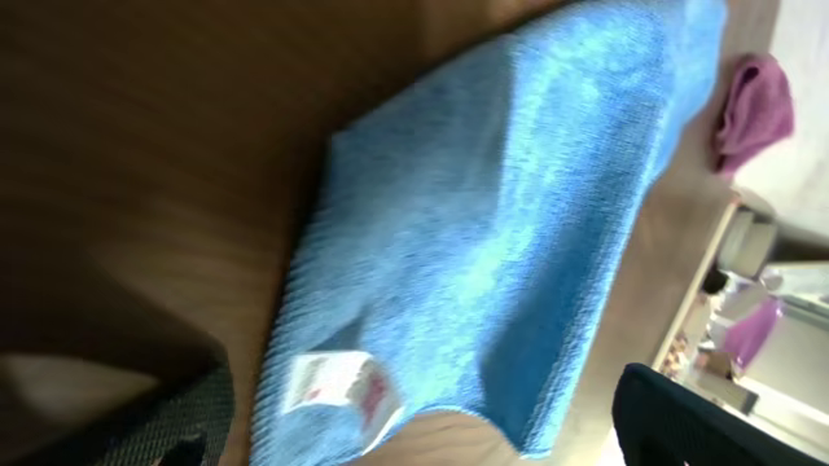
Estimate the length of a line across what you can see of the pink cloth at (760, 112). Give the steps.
Physical size ≈ 13.1 cm
Opposite edges: (744, 163), (777, 61)
Apparent size = sqrt((777 - 744)^2 + (163 - 61)^2) = 107 px
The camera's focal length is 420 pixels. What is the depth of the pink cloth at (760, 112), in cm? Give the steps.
Distance = focal length * physical size / apparent size = 420 * 13.1 / 107 = 51.4 cm
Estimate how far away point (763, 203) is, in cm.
110.4
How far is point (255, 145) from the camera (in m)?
0.09
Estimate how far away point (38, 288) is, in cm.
6.7
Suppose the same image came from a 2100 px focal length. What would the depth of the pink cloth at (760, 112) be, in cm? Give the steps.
Distance = focal length * physical size / apparent size = 2100 * 13.1 / 107 = 257.1 cm
